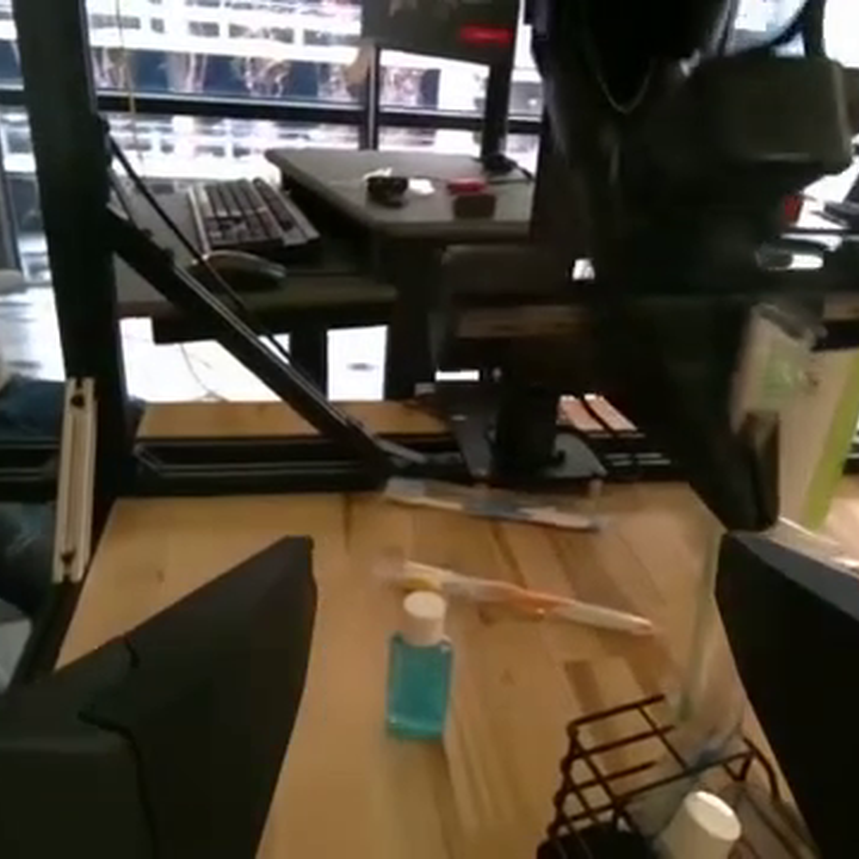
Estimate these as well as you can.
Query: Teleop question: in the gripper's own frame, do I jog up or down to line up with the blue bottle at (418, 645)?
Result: Down.
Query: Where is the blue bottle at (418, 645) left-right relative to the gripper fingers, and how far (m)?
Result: Left 0.031 m.
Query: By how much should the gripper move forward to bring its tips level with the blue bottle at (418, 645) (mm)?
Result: Around 249 mm.
